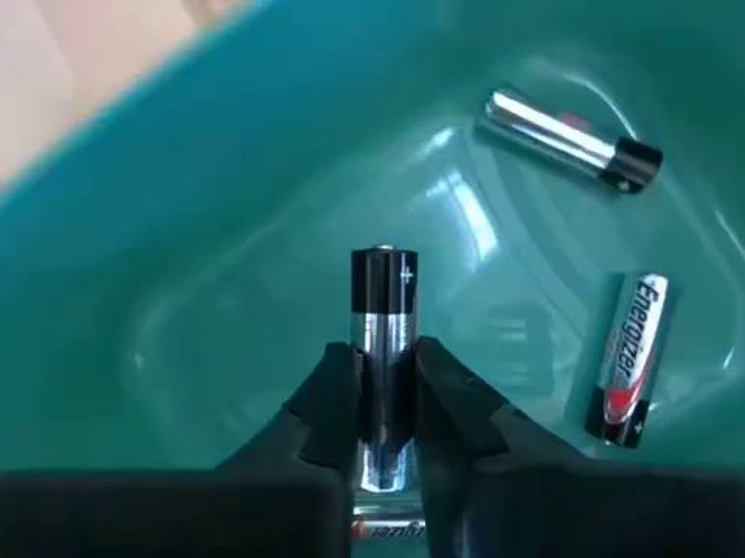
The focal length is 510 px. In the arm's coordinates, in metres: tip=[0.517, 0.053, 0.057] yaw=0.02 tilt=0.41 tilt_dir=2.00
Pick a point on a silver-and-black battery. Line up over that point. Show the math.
Silver-and-black battery: pixel (384, 265)
Spot straight below the gripper: (365, 369)
Gap right in the picture ~ 0.004 m
Gap up in the picture ~ 0.022 m
Picture right, in the arm's axes = (cos(yaw), sin(yaw)) = (cos(0.02), sin(0.02)) = (1.000, 0.020)
Picture up, in the arm's axes = (-sin(yaw), cos(yaw)) = (-0.020, 1.000)
Move = gap right * picture right + gap up * picture up = 0.004 * (1.000, 0.020) + 0.022 * (-0.020, 1.000) = (0.004, 0.022) m
Goal = tip + move = (0.517, 0.053) + (0.004, 0.022) = (0.521, 0.075) m
Distance to move = sqrt(0.004**2 + 0.022**2) = 0.022 m
Lined up before the move (within 0.02 m)? 0.022 >= 0.02, so no
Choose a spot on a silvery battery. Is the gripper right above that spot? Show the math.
Silvery battery: pixel (626, 385)
Spot straight below the gripper: (365, 369)
Gap right in the picture ~ 0.071 m
Gap up in the picture ~ -0.009 m
Picture right, in the arm's axes = (cos(yaw), sin(yaw)) = (cos(0.02), sin(0.02)) = (1.000, 0.020)
Picture up, in the arm's axes = (-sin(yaw), cos(yaw)) = (-0.020, 1.000)
Move = gap right * picture right + gap up * picture up = 0.071 * (1.000, 0.020) + (-0.009) * (-0.020, 1.000) = (0.071, -0.008) m
Goal = tip + move = (0.517, 0.053) + (0.071, -0.008) = (0.588, 0.045) m
Distance to move = sqrt(0.071**2 + (-0.008)**2) = 0.071 m
Lined up (within 0.02 m)? 0.071 >= 0.02, so no
